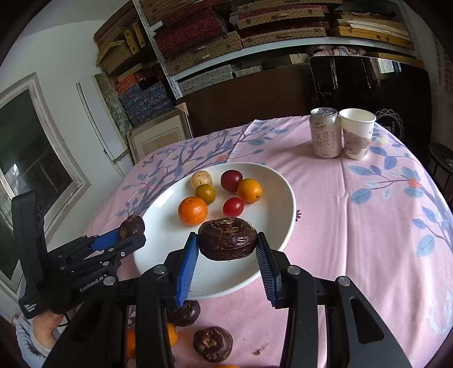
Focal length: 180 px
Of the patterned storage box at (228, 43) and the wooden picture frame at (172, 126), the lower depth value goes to the patterned storage box.
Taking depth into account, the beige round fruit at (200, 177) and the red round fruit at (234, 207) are 10.3 cm apart.
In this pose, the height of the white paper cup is 8.4 cm.
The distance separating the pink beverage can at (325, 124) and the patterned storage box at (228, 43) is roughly 95.4 cm.
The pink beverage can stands 8.3 cm high.
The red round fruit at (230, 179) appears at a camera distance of 29.1 cm.
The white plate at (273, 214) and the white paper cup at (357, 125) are 21.1 cm apart.
